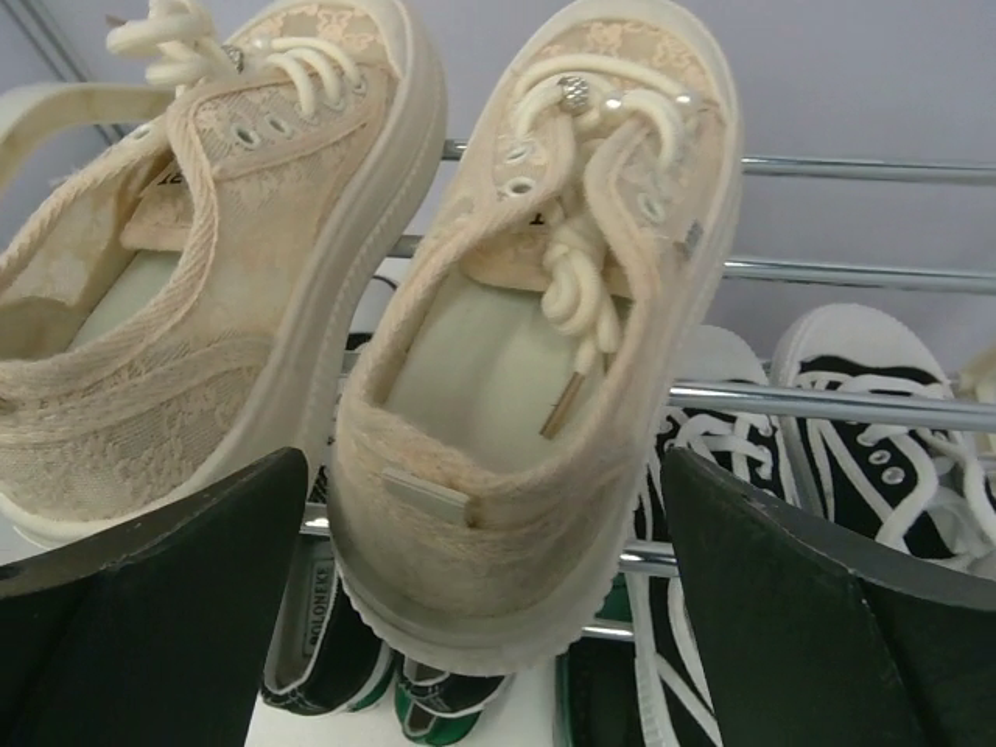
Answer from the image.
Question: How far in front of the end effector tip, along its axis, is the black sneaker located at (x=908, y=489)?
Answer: Approximately 48 millimetres.

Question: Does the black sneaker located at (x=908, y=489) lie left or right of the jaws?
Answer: Easy: right.

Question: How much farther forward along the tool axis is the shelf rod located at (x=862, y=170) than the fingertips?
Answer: 150 millimetres.

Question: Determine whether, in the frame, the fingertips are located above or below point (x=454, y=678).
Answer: In the frame, the fingertips are above point (x=454, y=678).

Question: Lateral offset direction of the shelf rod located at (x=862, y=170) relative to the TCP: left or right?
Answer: I'm going with right.

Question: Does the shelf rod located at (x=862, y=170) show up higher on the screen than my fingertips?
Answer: Yes.

